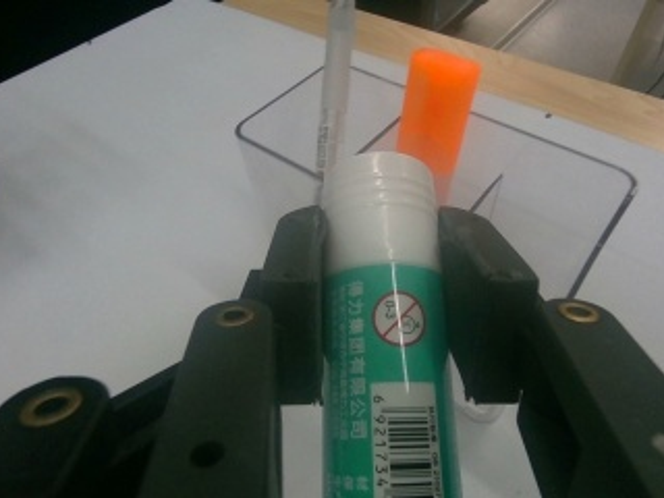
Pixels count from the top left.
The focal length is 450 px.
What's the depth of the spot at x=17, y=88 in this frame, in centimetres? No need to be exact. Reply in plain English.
From the viewpoint of this photo, the spot at x=17, y=88 is 39 cm away.
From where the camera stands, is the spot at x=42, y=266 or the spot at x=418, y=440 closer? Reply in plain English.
Comparing the spot at x=42, y=266 and the spot at x=418, y=440, the smaller distance from the camera belongs to the spot at x=418, y=440.
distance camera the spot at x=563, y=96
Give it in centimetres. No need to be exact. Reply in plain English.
Along the camera's viewing axis, the spot at x=563, y=96 is 37 cm out.
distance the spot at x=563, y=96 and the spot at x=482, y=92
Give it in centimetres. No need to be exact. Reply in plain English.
The spot at x=482, y=92 lies at a distance from the spot at x=563, y=96 of about 8 cm.
